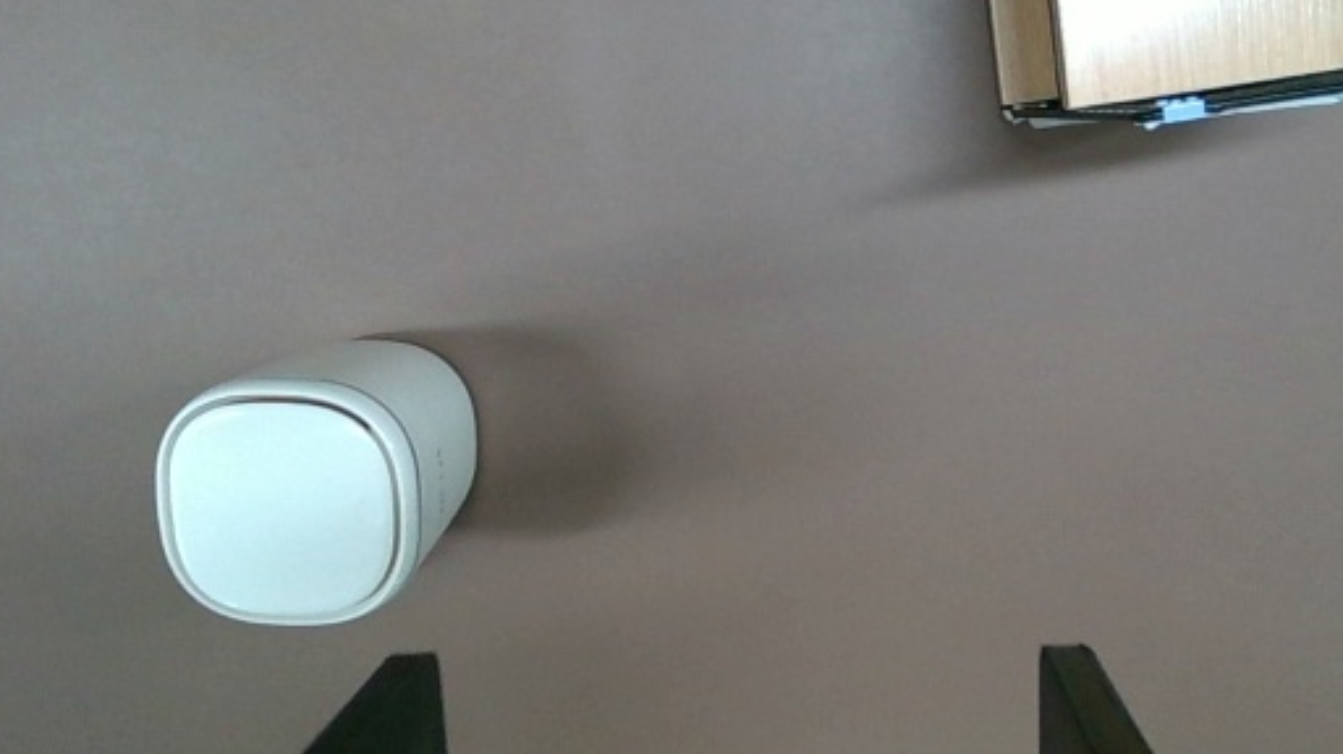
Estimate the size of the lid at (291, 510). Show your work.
Real size ≈ 12.3 cm
Edge pixels: (161, 510), (401, 510)
Size in the image = 401 - 161 = 240 px
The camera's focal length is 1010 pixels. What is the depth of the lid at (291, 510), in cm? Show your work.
Distance from the camera = focal length × real size / size in the image = 1010 × 12.3 / 240 = 51.8 cm
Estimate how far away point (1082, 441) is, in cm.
65.3
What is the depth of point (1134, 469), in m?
0.657
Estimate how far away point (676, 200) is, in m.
0.623
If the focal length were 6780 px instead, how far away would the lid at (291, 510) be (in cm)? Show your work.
Distance from the camera = focal length × real size / size in the image = 6780 × 12.3 / 240 = 347.5 cm
